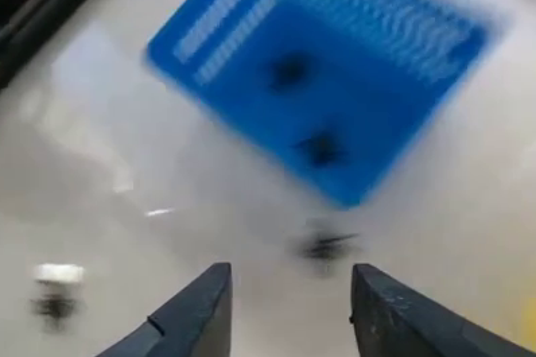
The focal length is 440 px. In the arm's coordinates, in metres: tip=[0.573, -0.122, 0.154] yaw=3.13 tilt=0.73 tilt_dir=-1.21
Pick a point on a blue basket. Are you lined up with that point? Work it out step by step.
Blue basket: pixel (323, 57)
Going straight down, the gripper lands at: (360, 324)
Gap right in the image ~ -0.011 m
Gap up in the image ~ 0.166 m
Image right, in the arm's axes = (cos(yaw), sin(yaw)) = (cos(3.13), sin(3.13)) = (-1.000, 0.012)
Image up, in the arm's axes = (-sin(yaw), cos(yaw)) = (-0.012, -1.000)
Move = gap right * image right + gap up * image up = -0.011 * (-1.000, 0.012) + 0.166 * (-0.012, -1.000) = (0.009, -0.166) m
Target = tip + move = (0.573, -0.122) + (0.009, -0.166) = (0.582, -0.288) m
Distance to move = sqrt(0.009**2 + (-0.166)**2) = 0.166 m
Lined up (within 0.02 m)? 0.166 >= 0.02, so no
